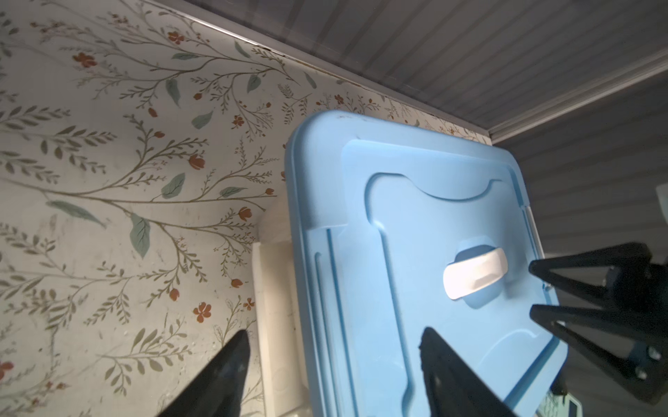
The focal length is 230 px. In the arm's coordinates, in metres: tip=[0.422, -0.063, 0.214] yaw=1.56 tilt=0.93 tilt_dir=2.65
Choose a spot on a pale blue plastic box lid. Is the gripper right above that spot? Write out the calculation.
Pale blue plastic box lid: at (407, 198)
Spot straight below the gripper: (309, 336)
Error right in the picture ≈ 0.076 m
Error up in the picture ≈ 0.080 m
Picture right, in the arm's axes = (cos(yaw), sin(yaw)) = (cos(1.56), sin(1.56)) = (0.011, 1.000)
Picture up, in the arm's axes = (-sin(yaw), cos(yaw)) = (-1.000, 0.011)
Move = error right × picture right + error up × picture up = 0.076 × (0.011, 1.000) + 0.080 × (-1.000, 0.011) = (-0.079, 0.077) m
New position = tip + move = (0.422, -0.063) + (-0.079, 0.077) = (0.343, 0.014) m
Length of the move = √((-0.079)² + 0.077²) = 0.110 m
Lined up (within 0.02 m)? 0.110 ≥ 0.02, so no
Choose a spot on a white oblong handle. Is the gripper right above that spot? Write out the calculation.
White oblong handle: at (476, 272)
Spot straight below the gripper: (309, 336)
Error right in the picture ≈ 0.159 m
Error up in the picture ≈ 0.034 m
Picture right, in the arm's axes = (cos(yaw), sin(yaw)) = (cos(1.56), sin(1.56)) = (0.011, 1.000)
Picture up, in the arm's axes = (-sin(yaw), cos(yaw)) = (-1.000, 0.011)
Move = error right × picture right + error up × picture up = 0.159 × (0.011, 1.000) + 0.034 × (-1.000, 0.011) = (-0.032, 0.159) m
New position = tip + move = (0.422, -0.063) + (-0.032, 0.159) = (0.390, 0.096) m
Length of the move = √((-0.032)² + 0.159²) = 0.162 m
Lined up (within 0.02 m)? 0.162 ≥ 0.02, so no
